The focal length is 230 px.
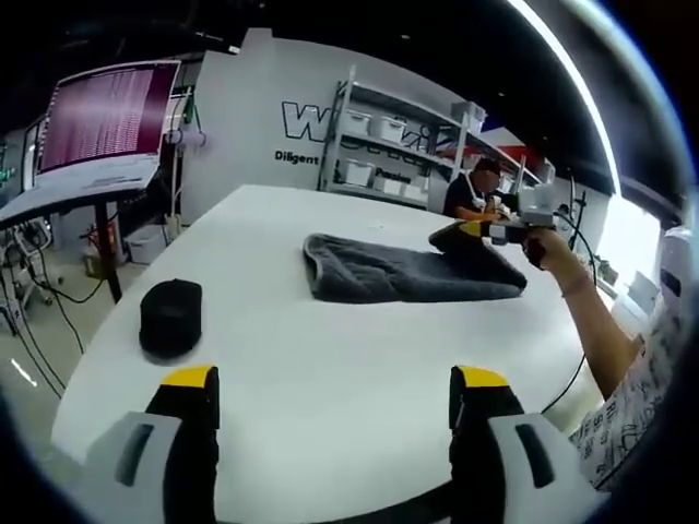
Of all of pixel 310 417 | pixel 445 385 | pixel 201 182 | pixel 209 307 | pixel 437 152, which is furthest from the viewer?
pixel 437 152

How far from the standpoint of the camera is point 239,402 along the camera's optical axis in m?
0.131

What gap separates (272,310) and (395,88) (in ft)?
10.832

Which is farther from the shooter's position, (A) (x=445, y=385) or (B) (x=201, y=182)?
(B) (x=201, y=182)

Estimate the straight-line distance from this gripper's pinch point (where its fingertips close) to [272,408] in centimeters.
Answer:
7.0

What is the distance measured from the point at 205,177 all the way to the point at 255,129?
0.794 meters

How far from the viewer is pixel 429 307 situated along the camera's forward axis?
304 mm

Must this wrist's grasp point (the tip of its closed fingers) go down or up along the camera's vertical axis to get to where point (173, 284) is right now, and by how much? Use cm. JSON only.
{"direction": "up", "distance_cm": 3.0}

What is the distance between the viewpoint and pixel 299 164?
100.62 inches

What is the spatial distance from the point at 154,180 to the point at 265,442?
2.503 metres

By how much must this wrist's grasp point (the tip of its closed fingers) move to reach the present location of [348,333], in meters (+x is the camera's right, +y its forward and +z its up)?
(0.009, 0.104, -0.020)

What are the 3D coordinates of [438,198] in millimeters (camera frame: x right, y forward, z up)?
(825, 1805, 569)

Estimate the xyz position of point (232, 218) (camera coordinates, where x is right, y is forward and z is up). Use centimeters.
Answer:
(-26.3, 49.9, 10.9)

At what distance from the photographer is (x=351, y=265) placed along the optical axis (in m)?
0.321

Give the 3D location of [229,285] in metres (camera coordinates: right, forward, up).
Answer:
(-0.138, 0.260, -0.026)

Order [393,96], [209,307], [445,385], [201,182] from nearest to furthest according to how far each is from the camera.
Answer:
1. [445,385]
2. [209,307]
3. [393,96]
4. [201,182]

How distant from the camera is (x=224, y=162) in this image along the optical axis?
2.214 m

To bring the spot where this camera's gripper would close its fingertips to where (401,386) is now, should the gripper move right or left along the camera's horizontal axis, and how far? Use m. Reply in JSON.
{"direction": "right", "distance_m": 0.053}

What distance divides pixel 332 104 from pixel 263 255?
9.013ft

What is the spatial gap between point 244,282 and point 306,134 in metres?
2.670

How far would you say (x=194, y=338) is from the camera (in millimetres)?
160

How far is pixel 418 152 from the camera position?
86.11 inches

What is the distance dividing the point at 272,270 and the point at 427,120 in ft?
10.368

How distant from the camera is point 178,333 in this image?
14.5cm

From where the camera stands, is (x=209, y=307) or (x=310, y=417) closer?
(x=310, y=417)

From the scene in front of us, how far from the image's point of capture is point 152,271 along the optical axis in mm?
240

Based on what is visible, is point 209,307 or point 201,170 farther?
point 201,170
